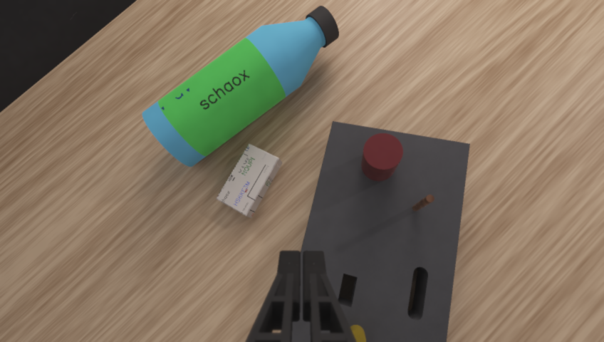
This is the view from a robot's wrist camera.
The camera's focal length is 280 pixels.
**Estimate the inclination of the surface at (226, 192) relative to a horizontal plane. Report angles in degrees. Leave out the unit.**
0

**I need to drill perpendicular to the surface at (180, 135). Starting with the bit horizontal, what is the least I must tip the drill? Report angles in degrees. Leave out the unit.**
48

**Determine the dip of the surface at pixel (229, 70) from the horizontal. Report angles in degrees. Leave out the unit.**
9

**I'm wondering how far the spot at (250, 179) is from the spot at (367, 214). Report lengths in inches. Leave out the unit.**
4

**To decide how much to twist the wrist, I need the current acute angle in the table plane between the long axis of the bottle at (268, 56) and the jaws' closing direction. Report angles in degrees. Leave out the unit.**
37

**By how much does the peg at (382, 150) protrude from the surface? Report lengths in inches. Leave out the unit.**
1

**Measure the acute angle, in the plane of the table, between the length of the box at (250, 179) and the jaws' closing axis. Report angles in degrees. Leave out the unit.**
62

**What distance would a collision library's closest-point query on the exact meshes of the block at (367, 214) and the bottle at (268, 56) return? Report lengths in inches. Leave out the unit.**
2

